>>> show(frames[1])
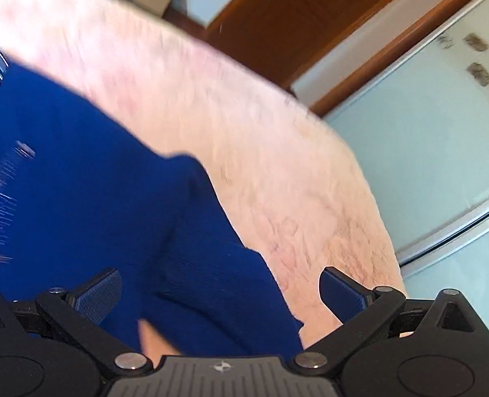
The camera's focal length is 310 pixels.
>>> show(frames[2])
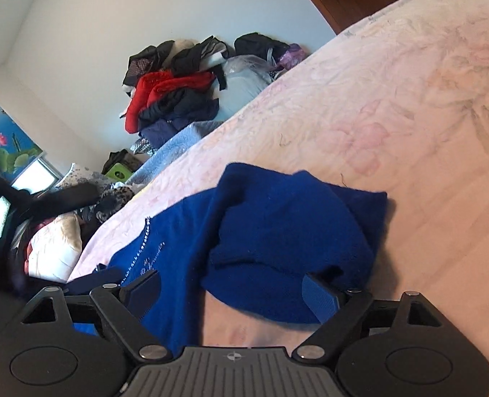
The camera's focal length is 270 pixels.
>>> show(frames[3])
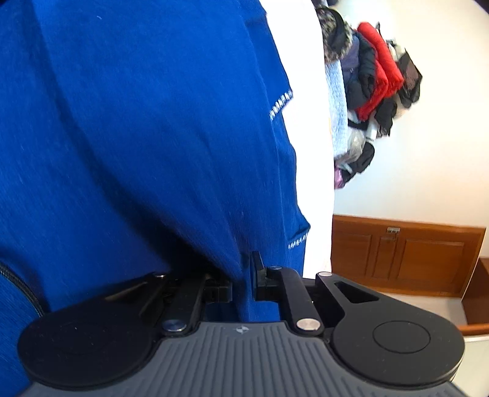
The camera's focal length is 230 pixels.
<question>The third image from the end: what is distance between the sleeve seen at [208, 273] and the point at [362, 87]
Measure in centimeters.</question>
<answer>about 129.6 centimeters</answer>
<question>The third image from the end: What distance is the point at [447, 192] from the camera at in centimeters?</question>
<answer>about 87.4 centimeters</answer>
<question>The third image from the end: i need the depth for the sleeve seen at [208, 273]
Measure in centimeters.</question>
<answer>about 23.5 centimeters</answer>
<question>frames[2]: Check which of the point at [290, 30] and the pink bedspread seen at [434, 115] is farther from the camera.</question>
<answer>the point at [290, 30]</answer>
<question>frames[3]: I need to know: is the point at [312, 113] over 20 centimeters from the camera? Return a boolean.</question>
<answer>true</answer>
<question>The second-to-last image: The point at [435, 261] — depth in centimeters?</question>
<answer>about 10.8 centimeters</answer>
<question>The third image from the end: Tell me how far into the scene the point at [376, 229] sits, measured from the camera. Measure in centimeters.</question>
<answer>about 61.2 centimeters</answer>
